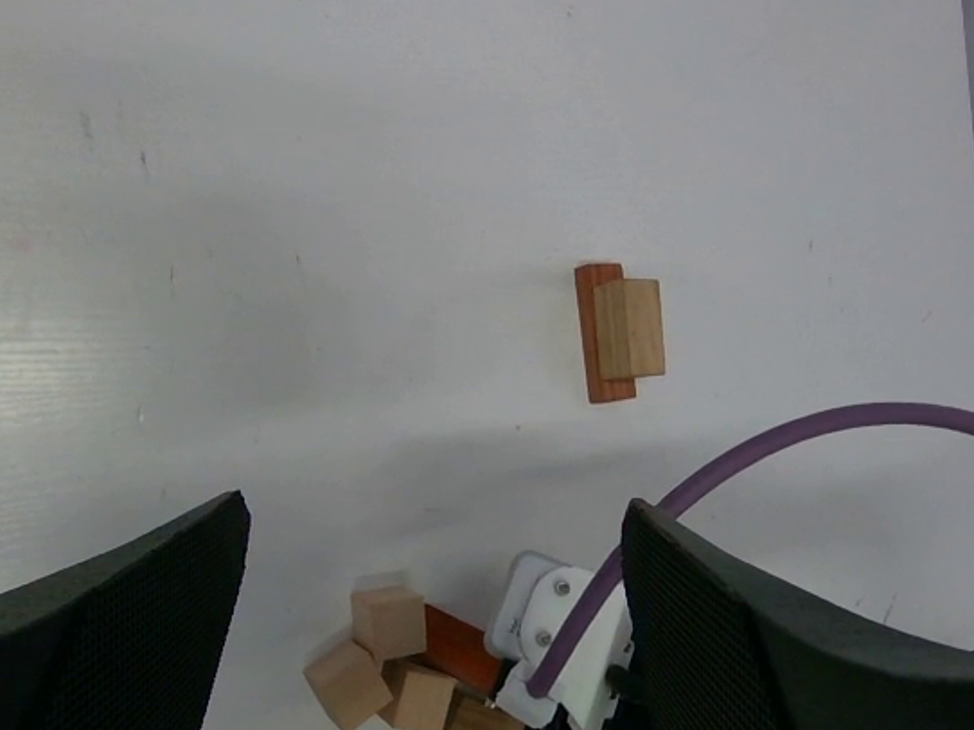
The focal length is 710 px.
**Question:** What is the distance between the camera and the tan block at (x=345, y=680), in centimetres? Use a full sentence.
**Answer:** Along the camera's viewing axis, the tan block at (x=345, y=680) is 35.1 cm out.

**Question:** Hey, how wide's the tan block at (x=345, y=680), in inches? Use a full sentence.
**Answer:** Edge to edge, the tan block at (x=345, y=680) spans 1.3 in.

